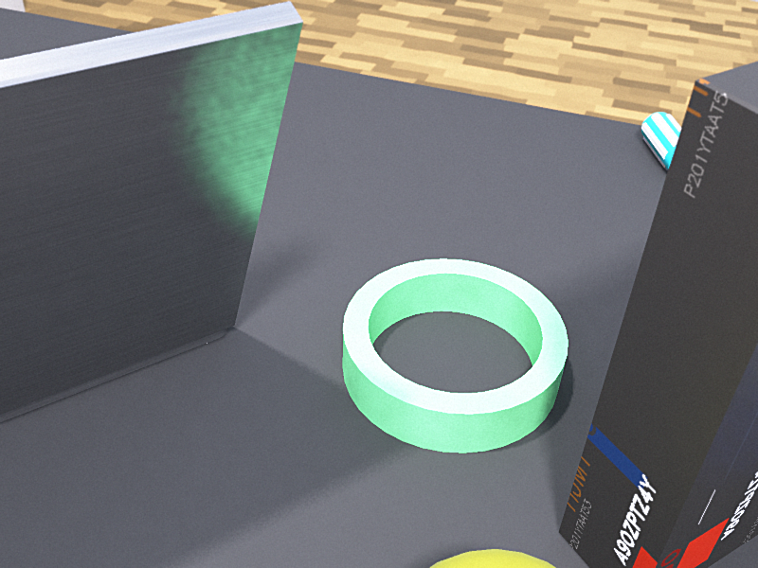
Does the spot at column 444, row 292 or the spot at column 219, row 11 sit farther from the camera?
[1] the spot at column 444, row 292
[2] the spot at column 219, row 11
[2] the spot at column 219, row 11
What's the camera depth reading for the spot at column 459, row 308?
[1] 40.5 cm
[2] 85.6 cm
[3] 58.9 cm
[1] 40.5 cm
For this photo, is the spot at column 389, row 389 or the spot at column 653, row 340 closer to the camera?
[1] the spot at column 653, row 340
[2] the spot at column 389, row 389
[1] the spot at column 653, row 340
Is the spot at column 258, row 260 or is the spot at column 188, row 84 the farther one from the camera?
[1] the spot at column 258, row 260
[2] the spot at column 188, row 84
[1] the spot at column 258, row 260
